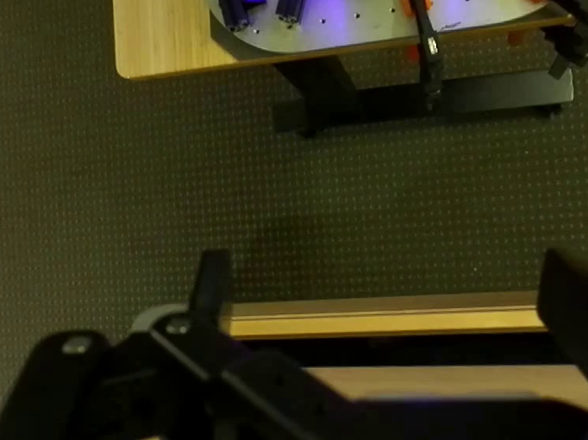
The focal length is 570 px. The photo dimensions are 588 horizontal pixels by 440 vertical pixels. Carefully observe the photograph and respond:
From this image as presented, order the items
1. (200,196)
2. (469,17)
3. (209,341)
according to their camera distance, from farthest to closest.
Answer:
(200,196)
(469,17)
(209,341)

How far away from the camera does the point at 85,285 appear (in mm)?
1599

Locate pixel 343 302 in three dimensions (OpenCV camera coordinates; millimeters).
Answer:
(68, 115, 800)

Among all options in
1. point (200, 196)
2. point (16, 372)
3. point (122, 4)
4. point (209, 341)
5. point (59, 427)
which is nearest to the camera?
point (59, 427)

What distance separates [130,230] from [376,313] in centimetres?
103.9

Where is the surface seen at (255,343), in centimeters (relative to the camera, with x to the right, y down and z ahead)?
(-5.1, 16.2, 75.2)

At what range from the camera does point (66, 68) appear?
5.400ft

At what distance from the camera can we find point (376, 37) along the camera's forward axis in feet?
2.179

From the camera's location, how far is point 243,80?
4.944 ft

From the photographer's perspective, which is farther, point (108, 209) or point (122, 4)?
point (108, 209)

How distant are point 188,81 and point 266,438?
5.056 feet

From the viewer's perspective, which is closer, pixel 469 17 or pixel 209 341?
pixel 209 341

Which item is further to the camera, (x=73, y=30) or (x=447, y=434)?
(x=73, y=30)

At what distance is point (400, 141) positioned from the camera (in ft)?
4.634

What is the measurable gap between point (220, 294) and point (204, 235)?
1.408 meters

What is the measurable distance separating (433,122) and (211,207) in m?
0.606

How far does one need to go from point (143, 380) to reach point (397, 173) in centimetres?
133.9

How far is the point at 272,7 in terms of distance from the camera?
26.92 inches

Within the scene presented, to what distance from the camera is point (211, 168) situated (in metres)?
1.523

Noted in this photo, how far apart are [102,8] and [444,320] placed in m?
1.399

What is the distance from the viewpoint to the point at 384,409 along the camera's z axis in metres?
0.094

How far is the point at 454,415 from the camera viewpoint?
0.094m

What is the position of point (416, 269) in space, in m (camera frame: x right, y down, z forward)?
(0.295, 0.120, 1.398)
